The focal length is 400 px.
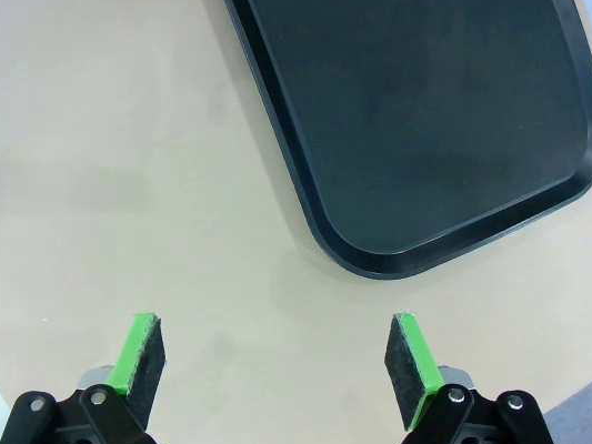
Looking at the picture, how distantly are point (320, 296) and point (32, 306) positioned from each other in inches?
8.50

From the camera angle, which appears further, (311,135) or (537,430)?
(311,135)

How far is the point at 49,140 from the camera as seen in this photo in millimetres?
230

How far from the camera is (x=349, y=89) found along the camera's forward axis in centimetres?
24.3

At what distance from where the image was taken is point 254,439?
0.963ft

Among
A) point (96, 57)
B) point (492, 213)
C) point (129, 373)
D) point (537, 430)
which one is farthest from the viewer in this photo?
point (492, 213)

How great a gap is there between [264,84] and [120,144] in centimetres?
9.9

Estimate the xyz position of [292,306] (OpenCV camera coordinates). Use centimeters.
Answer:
(-0.2, 5.8, 27.2)

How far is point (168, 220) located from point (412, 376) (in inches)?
7.48

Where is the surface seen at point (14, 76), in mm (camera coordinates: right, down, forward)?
(-194, -103, 217)

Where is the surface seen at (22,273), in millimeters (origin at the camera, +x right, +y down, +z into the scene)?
(-201, 37, 246)

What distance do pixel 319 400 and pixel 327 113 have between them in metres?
0.211

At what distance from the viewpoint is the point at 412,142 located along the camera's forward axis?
254mm

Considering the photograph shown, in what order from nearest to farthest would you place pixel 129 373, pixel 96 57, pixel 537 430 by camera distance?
pixel 537 430
pixel 129 373
pixel 96 57

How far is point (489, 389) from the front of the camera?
310mm

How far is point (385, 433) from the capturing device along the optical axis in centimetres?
30.6

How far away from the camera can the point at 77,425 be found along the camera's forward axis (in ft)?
0.270

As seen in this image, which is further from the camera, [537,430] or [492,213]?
[492,213]

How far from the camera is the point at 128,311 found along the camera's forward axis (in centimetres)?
26.0

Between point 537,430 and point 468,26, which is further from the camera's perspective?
point 468,26

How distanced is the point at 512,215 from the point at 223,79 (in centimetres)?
22.1

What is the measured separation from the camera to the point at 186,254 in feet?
0.842

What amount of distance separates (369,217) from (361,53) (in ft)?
0.348
